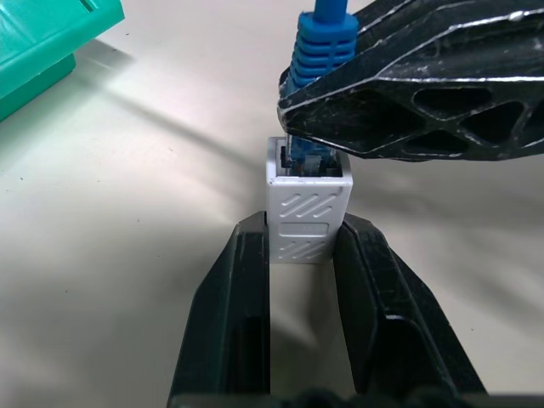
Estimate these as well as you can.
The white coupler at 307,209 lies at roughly 3.3 in from the camera.
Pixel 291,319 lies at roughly 3.5 in from the camera.
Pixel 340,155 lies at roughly 3.1 in from the camera.
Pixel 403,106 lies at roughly 2.5 in from the camera.
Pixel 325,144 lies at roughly 2.8 in from the camera.
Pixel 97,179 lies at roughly 4.6 in from the camera.
